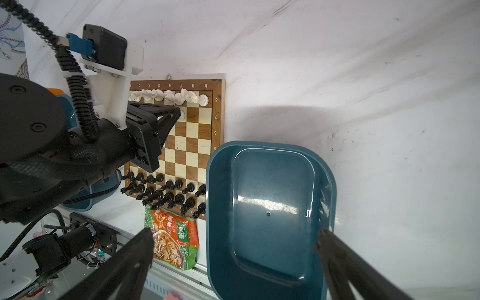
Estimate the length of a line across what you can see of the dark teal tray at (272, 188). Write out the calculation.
Actual size ≈ 16.8 cm
Edges: (206, 220), (333, 220)
Apparent size = 333 − 206 = 127 px
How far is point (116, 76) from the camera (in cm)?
18.1
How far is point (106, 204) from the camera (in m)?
0.450
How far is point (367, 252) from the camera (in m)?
0.236
